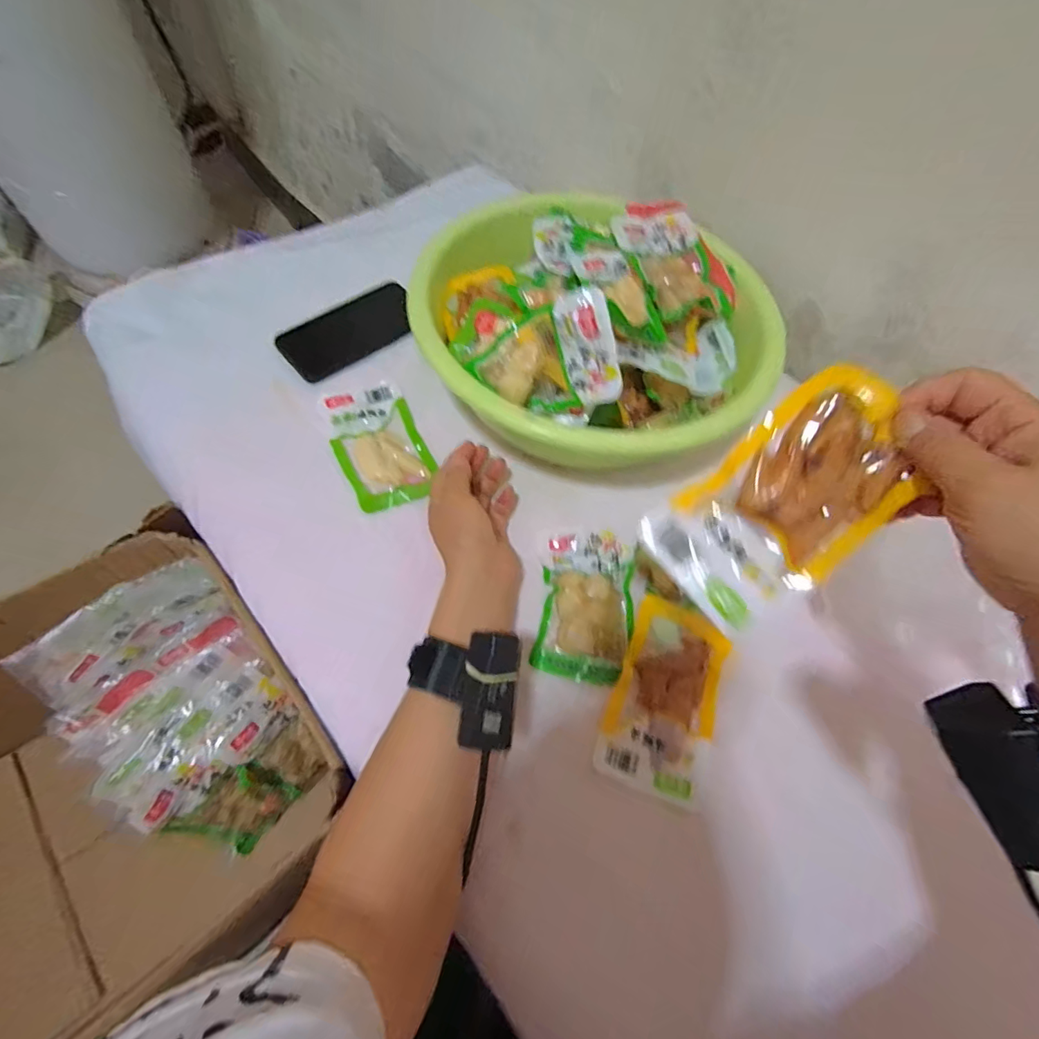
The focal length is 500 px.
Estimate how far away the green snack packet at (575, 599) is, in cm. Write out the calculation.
Edge pixels: (601, 531), (579, 683)
Real span ≈ 12.6 cm
Apparent span = √((601 − 579)² + (683 − 531)²) = 154 px
Distance from the camera = focal length × real span / apparent span = 500 × 12.6 / 154 = 40.9 cm
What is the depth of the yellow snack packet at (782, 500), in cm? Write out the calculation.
Edge pixels: (672, 584), (897, 392)
Real span ≈ 15.5 cm
Apparent span = √((897 − 672)² + (584 − 392)²) = 296 px
Distance from the camera = focal length × real span / apparent span = 500 × 15.5 / 296 = 26.2 cm
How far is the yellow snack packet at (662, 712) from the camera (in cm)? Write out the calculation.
Edge pixels: (693, 610), (637, 789)
Real span ≈ 14.3 cm
Apparent span = √((693 − 637)² + (789 − 610)²) = 188 px
Distance from the camera = focal length × real span / apparent span = 500 × 14.3 / 188 = 38.0 cm
